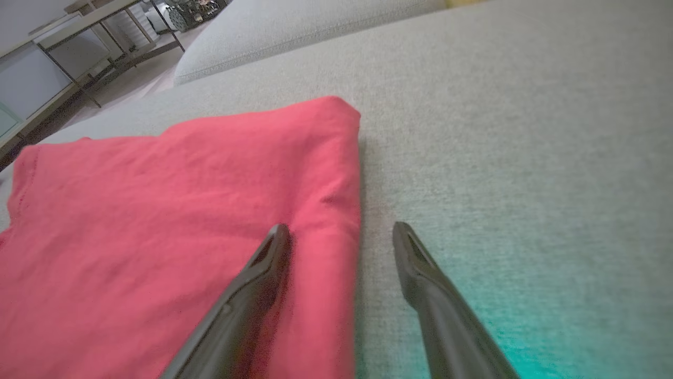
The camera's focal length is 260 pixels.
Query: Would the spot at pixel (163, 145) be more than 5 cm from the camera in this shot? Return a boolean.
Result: True
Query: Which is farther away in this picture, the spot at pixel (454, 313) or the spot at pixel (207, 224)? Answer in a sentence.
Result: The spot at pixel (207, 224) is farther.
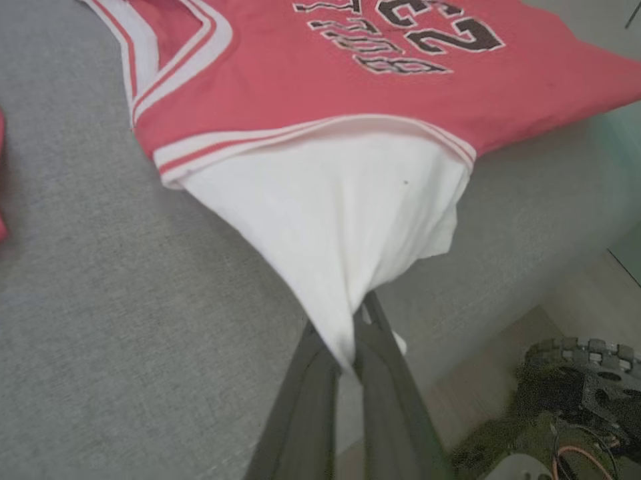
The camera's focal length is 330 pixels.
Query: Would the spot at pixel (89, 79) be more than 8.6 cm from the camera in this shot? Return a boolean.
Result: True
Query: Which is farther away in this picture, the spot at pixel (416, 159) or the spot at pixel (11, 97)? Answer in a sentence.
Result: The spot at pixel (11, 97) is farther.
